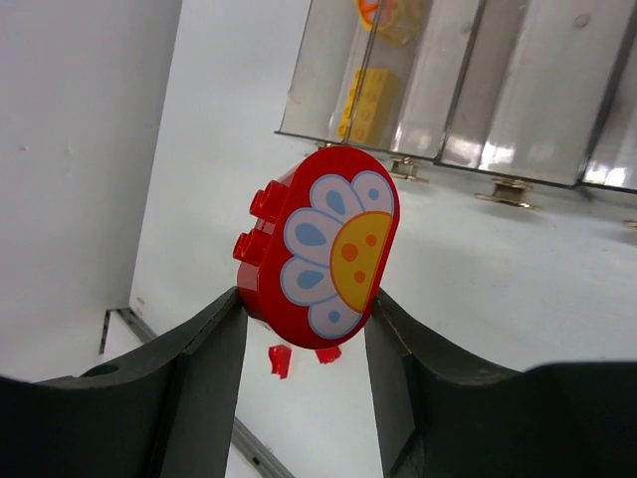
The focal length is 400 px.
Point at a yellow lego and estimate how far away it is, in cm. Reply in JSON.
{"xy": [381, 84], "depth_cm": 32.7}
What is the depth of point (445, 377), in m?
0.06
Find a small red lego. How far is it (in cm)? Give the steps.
Location: (313, 256)
Edge pixels: (283, 337), (347, 146)
Size in pixels = sqrt((347 - 283)**2 + (337 - 146)**2) = 201 px
Real size ~ 6.1 cm
Depth = focal length * real size / size in pixels = 400 * 6.1 / 201 = 12.1 cm
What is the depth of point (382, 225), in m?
0.13
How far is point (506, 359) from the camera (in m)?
0.27
